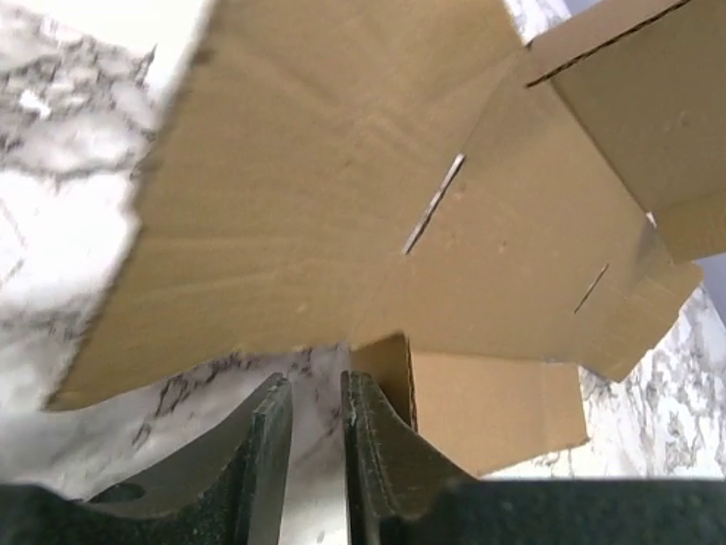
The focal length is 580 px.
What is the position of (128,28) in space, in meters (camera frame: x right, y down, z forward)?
(-0.083, -0.086, 0.207)

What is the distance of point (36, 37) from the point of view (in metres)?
0.179

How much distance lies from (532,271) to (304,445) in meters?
0.118

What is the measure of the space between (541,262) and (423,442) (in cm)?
16.3

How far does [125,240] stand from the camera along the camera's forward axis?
173 mm

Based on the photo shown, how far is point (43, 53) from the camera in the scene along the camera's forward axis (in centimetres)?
17.9

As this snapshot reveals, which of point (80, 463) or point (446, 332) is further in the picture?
point (446, 332)

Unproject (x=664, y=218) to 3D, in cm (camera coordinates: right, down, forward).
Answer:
(15.2, -2.7, 29.6)

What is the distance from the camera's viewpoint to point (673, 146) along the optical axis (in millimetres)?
232

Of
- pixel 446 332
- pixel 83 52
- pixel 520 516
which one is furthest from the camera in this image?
pixel 446 332

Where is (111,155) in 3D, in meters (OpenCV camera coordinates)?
(-0.080, -0.037, 0.182)

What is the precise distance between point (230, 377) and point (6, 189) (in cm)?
8.3

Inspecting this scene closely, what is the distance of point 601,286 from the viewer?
11.72 inches

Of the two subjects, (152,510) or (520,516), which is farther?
(152,510)

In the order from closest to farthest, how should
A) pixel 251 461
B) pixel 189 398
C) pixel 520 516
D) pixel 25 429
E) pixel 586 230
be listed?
pixel 520 516, pixel 251 461, pixel 25 429, pixel 189 398, pixel 586 230

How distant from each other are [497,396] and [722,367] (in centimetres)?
44.8

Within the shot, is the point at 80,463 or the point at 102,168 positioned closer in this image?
the point at 80,463

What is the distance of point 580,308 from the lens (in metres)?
0.295

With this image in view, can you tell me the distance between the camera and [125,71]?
7.85 inches

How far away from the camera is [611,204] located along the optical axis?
0.259 m

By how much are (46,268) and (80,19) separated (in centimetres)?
9.3

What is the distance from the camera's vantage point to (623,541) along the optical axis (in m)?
0.031

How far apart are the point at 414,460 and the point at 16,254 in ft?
0.402
